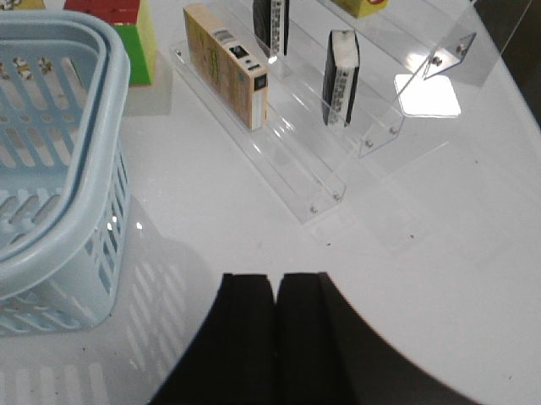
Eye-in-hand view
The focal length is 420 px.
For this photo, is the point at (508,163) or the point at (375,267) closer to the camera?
The point at (375,267) is closer to the camera.
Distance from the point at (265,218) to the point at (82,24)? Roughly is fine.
Around 9 inches.
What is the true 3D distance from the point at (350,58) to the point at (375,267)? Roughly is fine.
Just about 8 inches.
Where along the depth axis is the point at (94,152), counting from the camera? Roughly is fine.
It's roughly 10 inches from the lens.
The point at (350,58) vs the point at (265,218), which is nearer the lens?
The point at (350,58) is nearer the lens.
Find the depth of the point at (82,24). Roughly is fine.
The point at (82,24) sits about 13 inches away.
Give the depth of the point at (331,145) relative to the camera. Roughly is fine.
Roughly 20 inches from the viewpoint.
